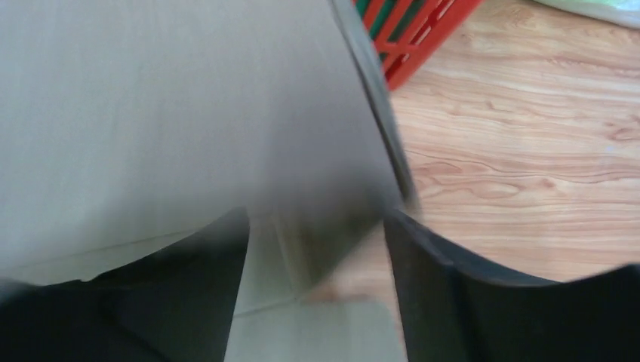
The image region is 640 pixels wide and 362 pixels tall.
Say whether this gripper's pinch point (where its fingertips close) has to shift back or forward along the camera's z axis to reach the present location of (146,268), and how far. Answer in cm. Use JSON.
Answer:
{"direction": "back", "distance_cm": 6.7}

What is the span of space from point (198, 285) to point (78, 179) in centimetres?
16.2

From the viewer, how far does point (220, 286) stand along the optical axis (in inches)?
4.27

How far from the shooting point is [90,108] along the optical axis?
212mm

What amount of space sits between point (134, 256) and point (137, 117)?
9.1 cm

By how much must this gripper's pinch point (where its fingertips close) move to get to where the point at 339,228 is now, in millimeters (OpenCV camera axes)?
(20, 12, 48)

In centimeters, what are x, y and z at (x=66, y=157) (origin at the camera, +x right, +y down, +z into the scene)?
(-15.8, -1.3, 20.2)

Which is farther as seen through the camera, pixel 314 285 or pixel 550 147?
pixel 550 147

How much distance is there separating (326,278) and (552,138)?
0.243 meters

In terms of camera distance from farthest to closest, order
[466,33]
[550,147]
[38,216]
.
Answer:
[466,33], [550,147], [38,216]

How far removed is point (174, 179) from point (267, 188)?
2.37 inches

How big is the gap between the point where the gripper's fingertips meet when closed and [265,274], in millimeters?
81

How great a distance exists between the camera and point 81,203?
0.197 meters

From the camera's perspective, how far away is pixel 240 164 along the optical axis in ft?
0.691

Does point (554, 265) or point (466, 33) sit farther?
point (466, 33)

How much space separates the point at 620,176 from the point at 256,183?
0.320 meters

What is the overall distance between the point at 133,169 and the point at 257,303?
4.60 inches

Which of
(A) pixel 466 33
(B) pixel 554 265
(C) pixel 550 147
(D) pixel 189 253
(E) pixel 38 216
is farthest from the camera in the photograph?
(A) pixel 466 33

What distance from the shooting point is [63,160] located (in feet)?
0.661

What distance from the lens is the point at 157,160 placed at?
209mm

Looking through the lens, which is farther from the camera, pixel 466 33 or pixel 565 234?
pixel 466 33

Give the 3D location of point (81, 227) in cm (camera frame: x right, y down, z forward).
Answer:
(-14.2, 2.9, 19.4)

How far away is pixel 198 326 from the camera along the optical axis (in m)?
0.090

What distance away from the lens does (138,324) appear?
6.1 centimetres

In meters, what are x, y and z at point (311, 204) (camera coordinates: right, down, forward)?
(-0.003, 0.015, 0.201)

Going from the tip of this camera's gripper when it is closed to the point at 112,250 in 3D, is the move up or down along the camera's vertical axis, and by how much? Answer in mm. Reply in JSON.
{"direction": "down", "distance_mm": 25}

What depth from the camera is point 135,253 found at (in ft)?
0.645
